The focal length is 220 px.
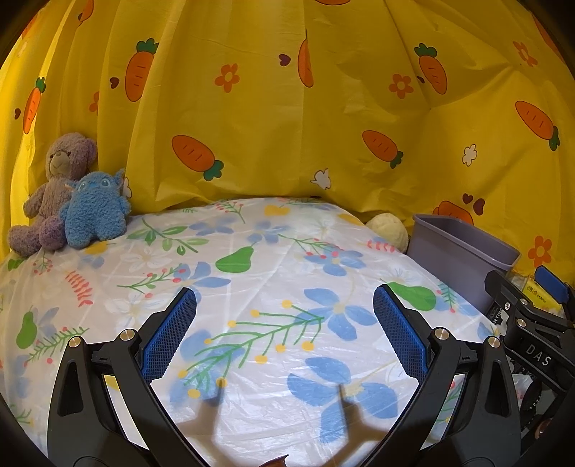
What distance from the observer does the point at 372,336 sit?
0.711 ft

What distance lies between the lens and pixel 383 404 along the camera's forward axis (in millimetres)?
135

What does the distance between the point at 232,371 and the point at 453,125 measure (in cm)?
80.0

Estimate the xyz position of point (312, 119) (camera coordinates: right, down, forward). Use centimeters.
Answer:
(6.5, -25.9, 47.0)

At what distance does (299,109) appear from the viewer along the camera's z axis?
445 mm

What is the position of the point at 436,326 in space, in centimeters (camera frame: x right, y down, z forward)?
(19.9, 12.8, 21.5)

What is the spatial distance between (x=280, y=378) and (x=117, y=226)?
453 millimetres

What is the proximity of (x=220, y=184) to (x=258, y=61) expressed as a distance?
0.343 m

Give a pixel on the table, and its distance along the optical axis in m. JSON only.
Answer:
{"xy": [273, 287], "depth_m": 0.297}

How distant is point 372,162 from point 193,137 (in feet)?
1.764

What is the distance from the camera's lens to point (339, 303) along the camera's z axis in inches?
10.67

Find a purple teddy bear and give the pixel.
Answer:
[54, 186]

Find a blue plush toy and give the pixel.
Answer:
[95,212]

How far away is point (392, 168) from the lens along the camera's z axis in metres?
0.646

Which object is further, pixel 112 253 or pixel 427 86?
pixel 427 86

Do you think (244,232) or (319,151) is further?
(319,151)

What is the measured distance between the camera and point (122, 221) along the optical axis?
40.3 centimetres

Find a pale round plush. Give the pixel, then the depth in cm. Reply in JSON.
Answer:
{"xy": [388, 230], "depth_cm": 54.2}

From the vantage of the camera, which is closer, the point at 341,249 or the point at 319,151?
the point at 341,249

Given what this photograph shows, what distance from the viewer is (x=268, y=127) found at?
1.567 ft

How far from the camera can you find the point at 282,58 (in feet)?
1.253
